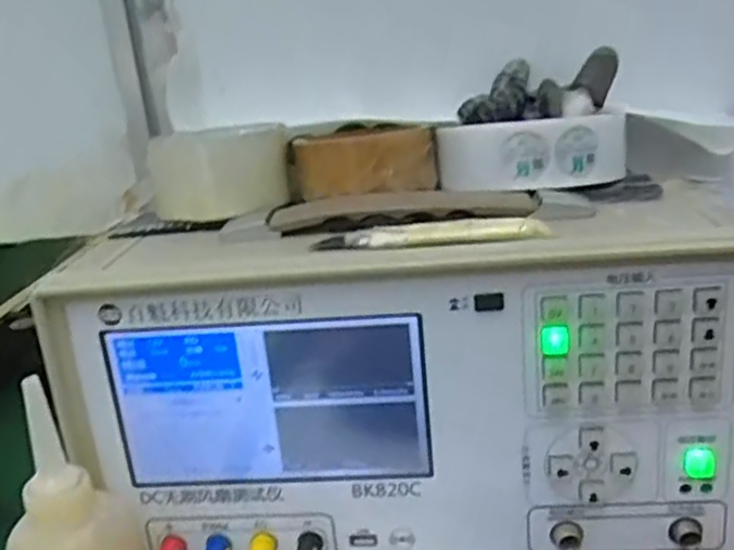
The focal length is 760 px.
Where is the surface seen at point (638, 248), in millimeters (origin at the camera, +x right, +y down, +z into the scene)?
(119, -12, 331)

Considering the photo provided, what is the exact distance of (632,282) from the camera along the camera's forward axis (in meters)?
0.342

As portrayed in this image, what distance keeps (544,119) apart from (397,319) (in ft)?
0.450

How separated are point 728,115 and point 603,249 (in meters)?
0.219

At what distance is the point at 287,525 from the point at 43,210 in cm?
31.6

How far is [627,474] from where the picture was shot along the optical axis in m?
0.367

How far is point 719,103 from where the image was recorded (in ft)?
1.555

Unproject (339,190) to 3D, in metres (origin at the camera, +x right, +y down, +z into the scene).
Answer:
(-0.015, -0.049, 0.431)

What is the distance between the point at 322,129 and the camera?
1.596 feet

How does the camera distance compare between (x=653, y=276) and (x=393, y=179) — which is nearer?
(x=653, y=276)

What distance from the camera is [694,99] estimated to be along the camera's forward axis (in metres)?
0.474

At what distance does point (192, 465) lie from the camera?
1.292 feet

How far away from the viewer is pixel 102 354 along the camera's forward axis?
1.232 ft

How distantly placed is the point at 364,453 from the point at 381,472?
0.013 metres

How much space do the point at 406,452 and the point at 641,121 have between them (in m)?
0.240

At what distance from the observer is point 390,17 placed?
44.8 cm

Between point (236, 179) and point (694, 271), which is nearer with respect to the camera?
point (694, 271)

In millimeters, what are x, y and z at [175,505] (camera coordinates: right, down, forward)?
(-102, 122, 401)

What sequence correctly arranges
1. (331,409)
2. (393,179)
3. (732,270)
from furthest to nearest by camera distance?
(393,179)
(331,409)
(732,270)

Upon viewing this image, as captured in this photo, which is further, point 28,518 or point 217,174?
point 217,174

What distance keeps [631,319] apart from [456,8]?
0.186 metres

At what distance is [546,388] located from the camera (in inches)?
14.21

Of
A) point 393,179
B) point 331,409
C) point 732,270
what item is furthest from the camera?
point 393,179
